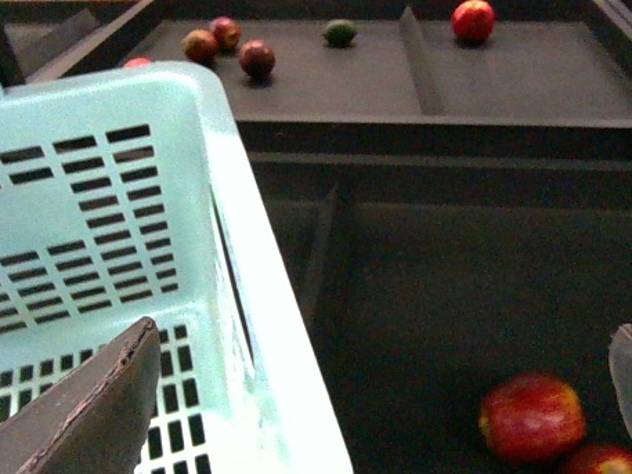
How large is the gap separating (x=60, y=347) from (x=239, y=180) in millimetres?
233

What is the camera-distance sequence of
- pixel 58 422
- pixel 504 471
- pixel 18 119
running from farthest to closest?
pixel 504 471 > pixel 18 119 > pixel 58 422

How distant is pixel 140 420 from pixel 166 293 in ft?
1.06

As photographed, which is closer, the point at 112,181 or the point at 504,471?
the point at 112,181

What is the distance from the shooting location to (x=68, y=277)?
1.247ft

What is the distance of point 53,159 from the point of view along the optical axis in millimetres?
323

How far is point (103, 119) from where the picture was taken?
1.038 feet

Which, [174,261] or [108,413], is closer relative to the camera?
[108,413]

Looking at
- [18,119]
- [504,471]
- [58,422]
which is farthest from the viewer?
[504,471]

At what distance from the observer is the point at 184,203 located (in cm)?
35.9

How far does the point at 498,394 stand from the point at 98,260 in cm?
35.7

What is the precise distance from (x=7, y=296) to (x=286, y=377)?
26.7cm

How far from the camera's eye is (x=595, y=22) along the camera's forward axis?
1016 mm

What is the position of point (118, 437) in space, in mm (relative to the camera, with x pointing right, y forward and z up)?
(-30, 87, -31)

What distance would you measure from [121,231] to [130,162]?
0.180ft

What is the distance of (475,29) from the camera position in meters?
1.01

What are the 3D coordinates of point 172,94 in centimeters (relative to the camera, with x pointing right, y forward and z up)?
(-8.2, 31.5, 8.2)

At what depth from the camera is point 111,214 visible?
35.4 centimetres

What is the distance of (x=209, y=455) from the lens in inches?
14.05

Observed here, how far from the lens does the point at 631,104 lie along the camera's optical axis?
920 mm

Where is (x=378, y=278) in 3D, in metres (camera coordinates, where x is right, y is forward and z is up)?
(0.078, 0.689, -0.051)

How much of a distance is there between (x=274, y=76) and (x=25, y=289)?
28.16 inches

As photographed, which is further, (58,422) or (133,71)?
(133,71)
